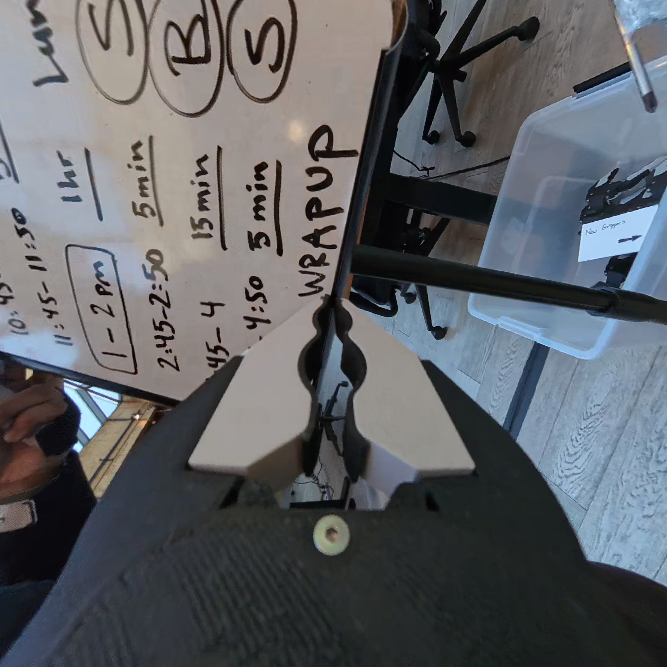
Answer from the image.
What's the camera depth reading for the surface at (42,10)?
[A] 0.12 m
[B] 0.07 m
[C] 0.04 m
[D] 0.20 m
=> A
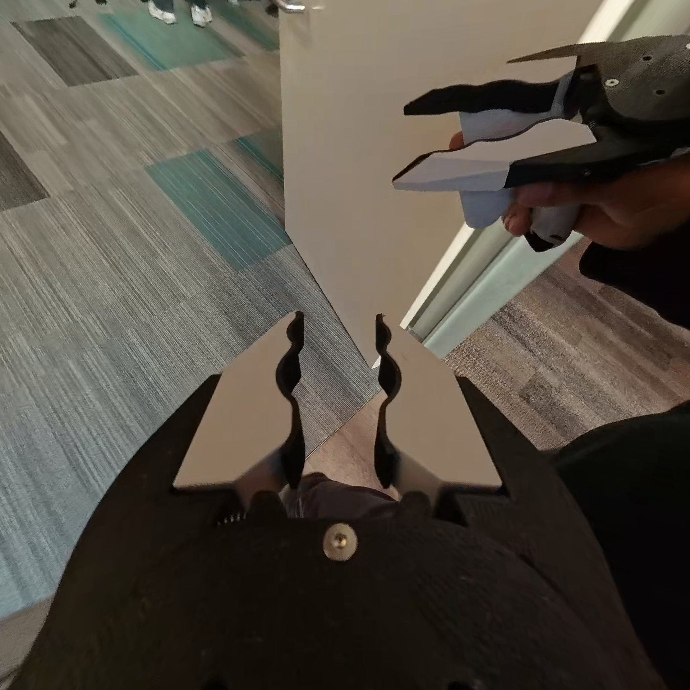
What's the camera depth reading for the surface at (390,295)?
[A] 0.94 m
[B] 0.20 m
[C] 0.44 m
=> A
